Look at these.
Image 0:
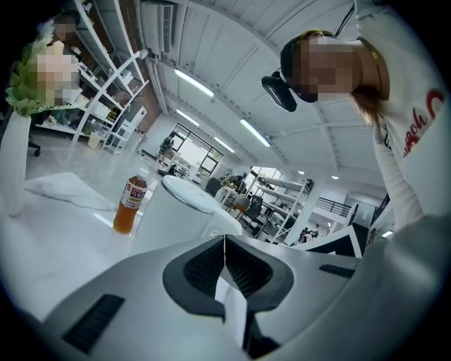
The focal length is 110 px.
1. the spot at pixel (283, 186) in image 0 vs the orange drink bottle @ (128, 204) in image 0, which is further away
Comparing the orange drink bottle @ (128, 204) in image 0 and the spot at pixel (283, 186) in image 0, the more distant object is the spot at pixel (283, 186) in image 0.
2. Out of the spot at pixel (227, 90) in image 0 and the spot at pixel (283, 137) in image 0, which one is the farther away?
Comparing the spot at pixel (283, 137) in image 0 and the spot at pixel (227, 90) in image 0, the more distant object is the spot at pixel (283, 137) in image 0.
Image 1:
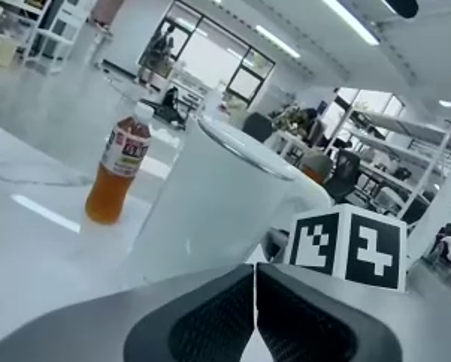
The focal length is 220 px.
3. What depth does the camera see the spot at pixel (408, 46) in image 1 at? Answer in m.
The spot at pixel (408, 46) in image 1 lies at roughly 2.4 meters from the camera.
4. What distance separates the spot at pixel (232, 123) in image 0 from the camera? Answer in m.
Relative to the camera, the spot at pixel (232, 123) in image 0 sits at a depth of 3.7 meters.
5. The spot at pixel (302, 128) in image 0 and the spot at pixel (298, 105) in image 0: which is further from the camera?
Of the pair the spot at pixel (302, 128) in image 0 and the spot at pixel (298, 105) in image 0, the one farther out is the spot at pixel (302, 128) in image 0.
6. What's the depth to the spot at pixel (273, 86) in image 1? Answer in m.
Seen from the camera, the spot at pixel (273, 86) in image 1 lies at a depth of 5.7 meters.
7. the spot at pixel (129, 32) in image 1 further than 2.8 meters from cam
yep
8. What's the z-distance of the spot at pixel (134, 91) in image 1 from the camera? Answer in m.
The distance from the camera to the spot at pixel (134, 91) in image 1 comes out to 4.0 meters.
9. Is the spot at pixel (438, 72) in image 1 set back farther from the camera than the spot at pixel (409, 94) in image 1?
nope
